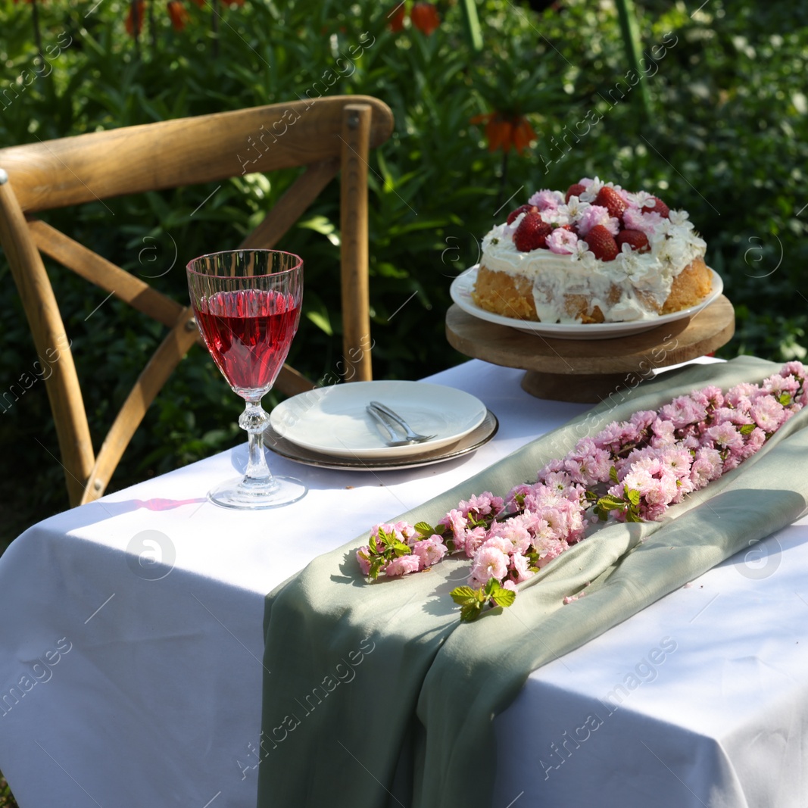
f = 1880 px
Is the point at x=225, y=570 nearer to the point the photo was taken from than the cake near x=593, y=257?
Answer: Yep
Which is nearer to the camera, would you say: the point at x=695, y=680 or the point at x=67, y=180? Tell me briefly.
Answer: The point at x=695, y=680 is nearer the lens.
Please report the distance between the lens and the wooden cake stand near x=589, y=355. Tell me briefly.
Answer: Estimated at 1.63 m.
Check which of the point at x=794, y=558 and the white dinner plate near x=575, y=327 is farther from the camera. Tell me briefly.
Answer: I'd go with the white dinner plate near x=575, y=327.
